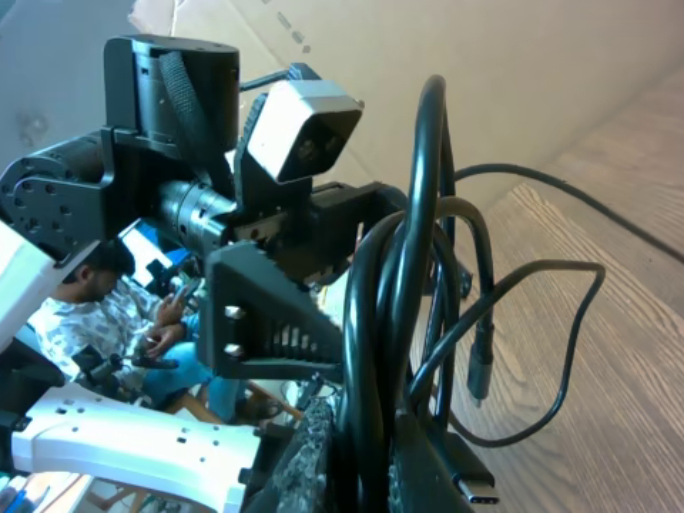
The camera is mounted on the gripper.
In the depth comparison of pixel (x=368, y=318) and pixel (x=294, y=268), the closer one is pixel (x=368, y=318).
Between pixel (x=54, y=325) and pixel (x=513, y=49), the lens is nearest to pixel (x=513, y=49).
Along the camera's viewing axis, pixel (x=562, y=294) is 56 cm out.
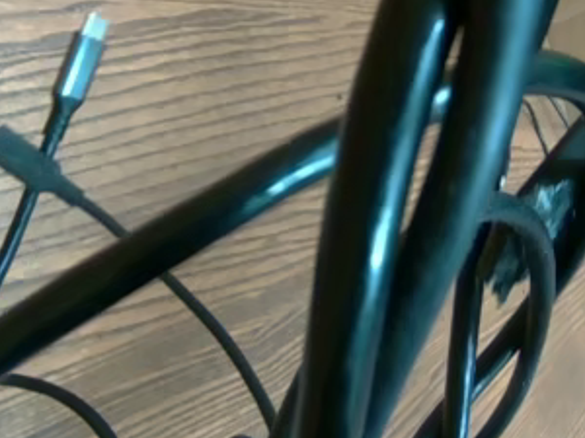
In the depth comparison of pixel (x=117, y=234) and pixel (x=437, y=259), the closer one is pixel (x=437, y=259).
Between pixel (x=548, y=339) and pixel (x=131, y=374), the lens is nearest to pixel (x=131, y=374).
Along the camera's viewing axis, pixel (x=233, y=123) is 39 cm out.
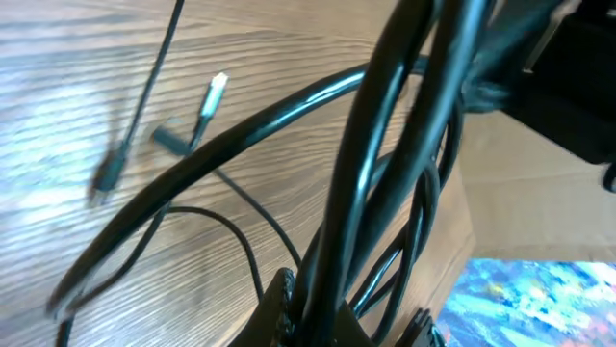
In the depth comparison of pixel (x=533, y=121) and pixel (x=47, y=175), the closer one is pixel (x=533, y=121).
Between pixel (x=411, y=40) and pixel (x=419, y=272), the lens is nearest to pixel (x=411, y=40).
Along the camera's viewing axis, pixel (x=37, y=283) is 19 cm out.
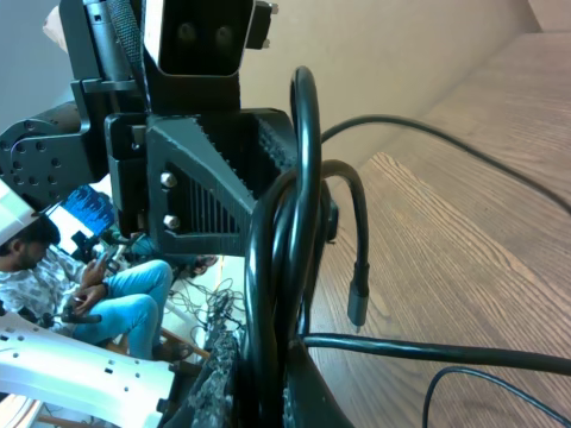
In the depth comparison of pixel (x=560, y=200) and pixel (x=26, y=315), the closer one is pixel (x=560, y=200).
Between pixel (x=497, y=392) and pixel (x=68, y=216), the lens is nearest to pixel (x=497, y=392).
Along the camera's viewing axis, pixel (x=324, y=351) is 55 cm out.
